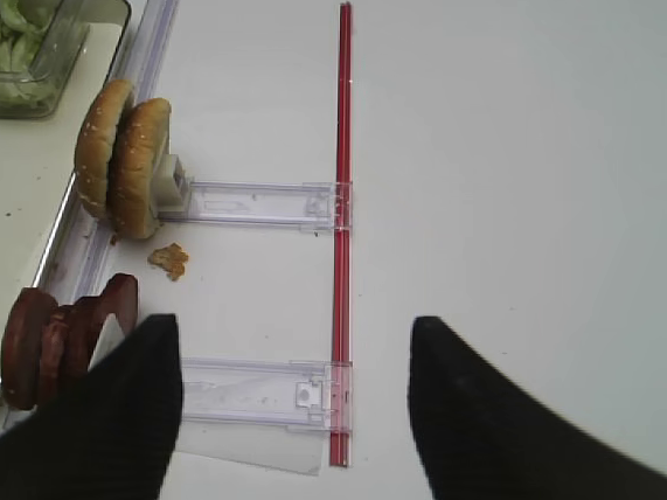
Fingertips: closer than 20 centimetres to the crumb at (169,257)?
No.
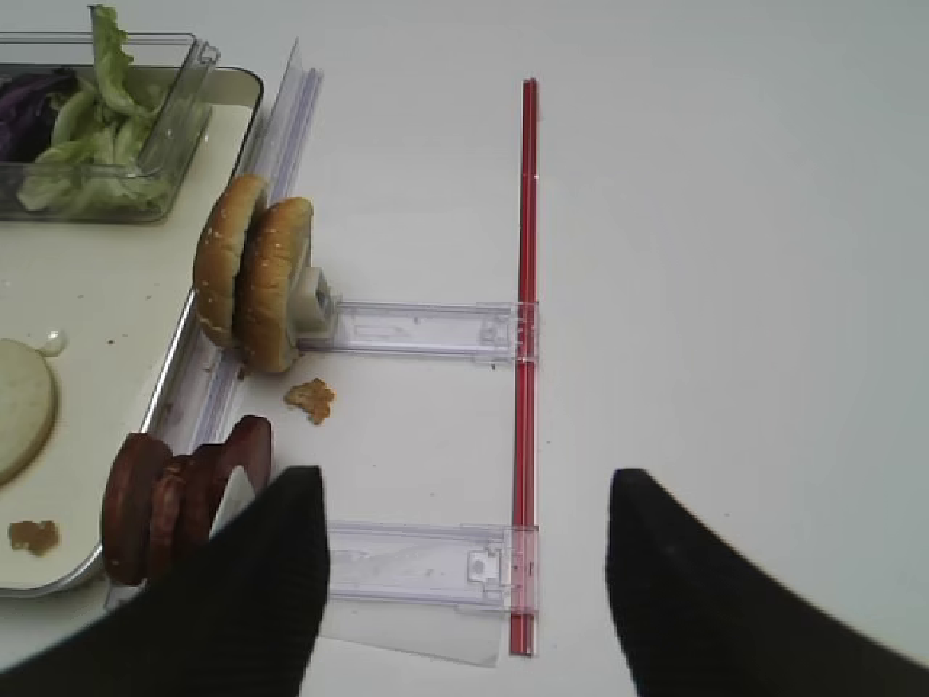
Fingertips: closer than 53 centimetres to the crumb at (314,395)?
Yes.
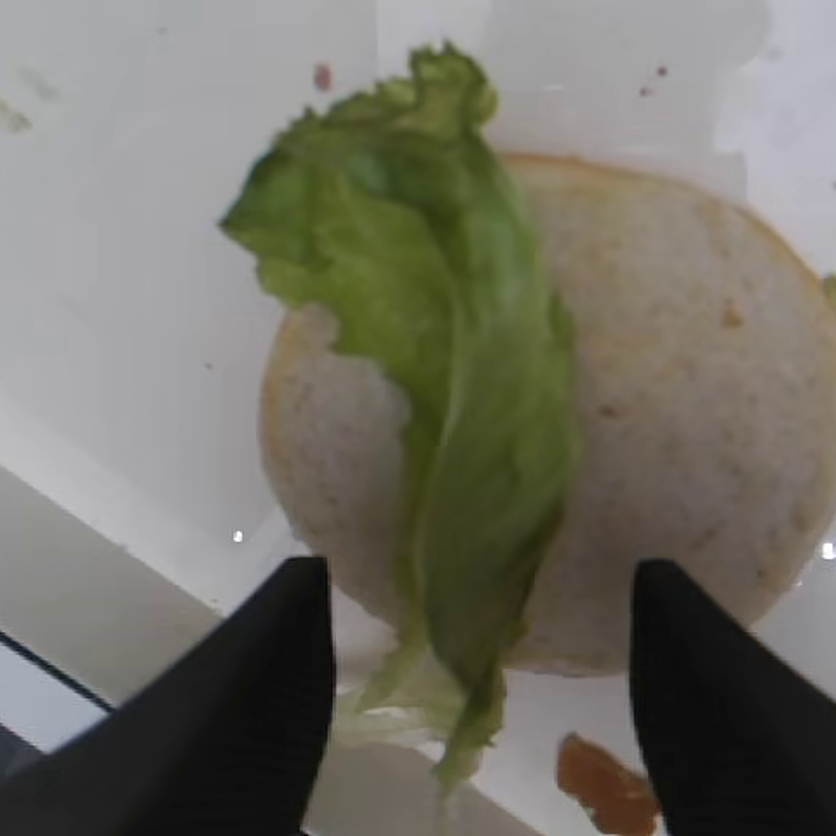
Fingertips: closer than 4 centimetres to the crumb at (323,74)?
No.
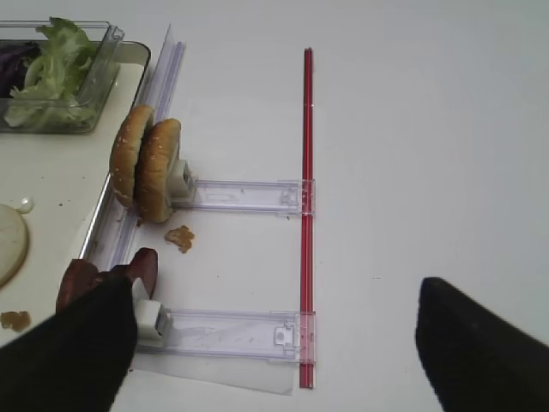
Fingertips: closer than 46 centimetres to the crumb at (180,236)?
Yes.
